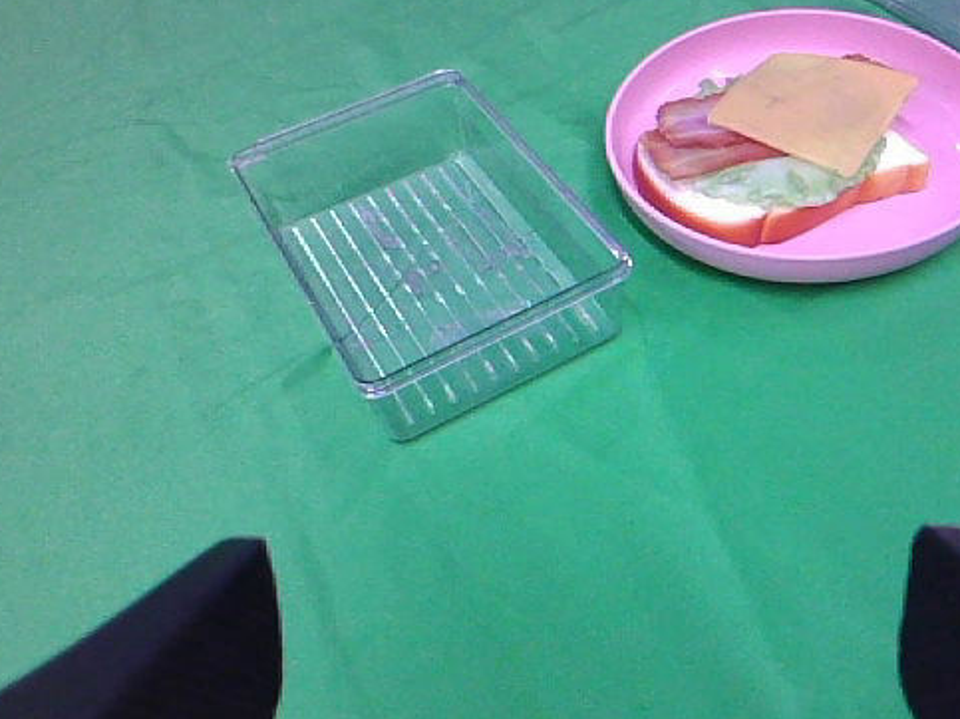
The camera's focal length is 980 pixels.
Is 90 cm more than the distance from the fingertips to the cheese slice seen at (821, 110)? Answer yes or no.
Yes.
